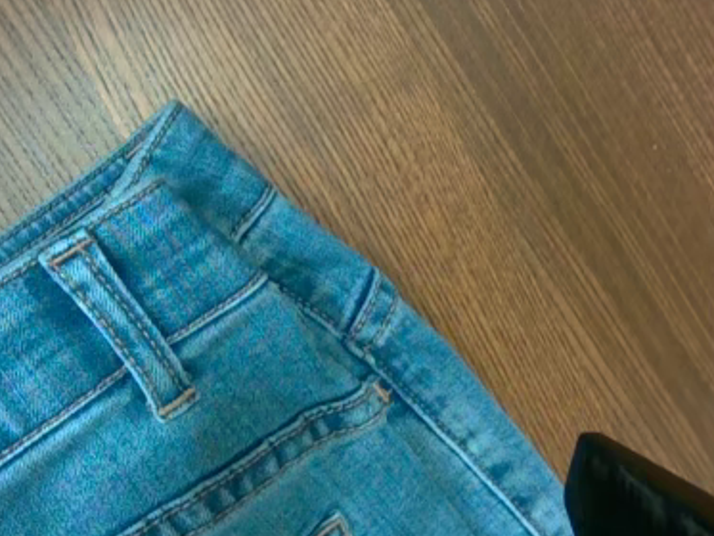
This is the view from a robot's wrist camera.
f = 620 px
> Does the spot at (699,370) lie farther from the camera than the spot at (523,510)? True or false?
True
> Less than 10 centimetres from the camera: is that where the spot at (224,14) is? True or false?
False
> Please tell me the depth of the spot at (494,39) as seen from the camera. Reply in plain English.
The picture puts the spot at (494,39) at a depth of 22.4 centimetres.
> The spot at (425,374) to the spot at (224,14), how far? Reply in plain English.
A string stretched from the spot at (425,374) to the spot at (224,14) would measure 13.2 centimetres.
